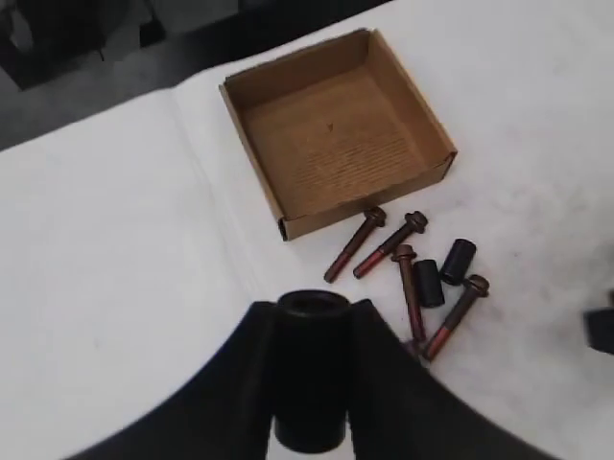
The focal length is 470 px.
[request] what is distance between the box at (330, 145) and the spot at pixel (421, 42)
Give it in cm. Reply in plain English.
[reply] Going straight from the box at (330, 145) to the spot at pixel (421, 42) covers 15.6 cm.
[request] Does the box at (330, 145) sit beyond the 60 cm mark from the camera? (yes/no)
[reply] no
[request] Give the depth of the spot at pixel (499, 416) relative to the camera. Give it in cm. Reply in plain English.
[reply] The picture puts the spot at pixel (499, 416) at a depth of 32.3 cm.
[request] Depth reading at the bench at (115, 249)? Give it in cm. Reply in plain English.
[reply] Seen from the camera, the bench at (115, 249) lies at a depth of 40.0 cm.
[request] Quick one: the spot at pixel (421, 42) or the spot at pixel (459, 216), which is farther out from the camera? Reply in plain English.
[reply] Between the spot at pixel (459, 216) and the spot at pixel (421, 42), the greater distance from the camera belongs to the spot at pixel (421, 42).
[request] How far from the camera would you say the spot at pixel (468, 303) is? Give it in cm. Reply in plain English.
[reply] The camera sees the spot at pixel (468, 303) at a depth of 35.1 cm.
[request] Quick one: depth of the spot at pixel (374, 38)? Give it in cm. Reply in plain English.
[reply] The spot at pixel (374, 38) is at a depth of 43.9 cm.
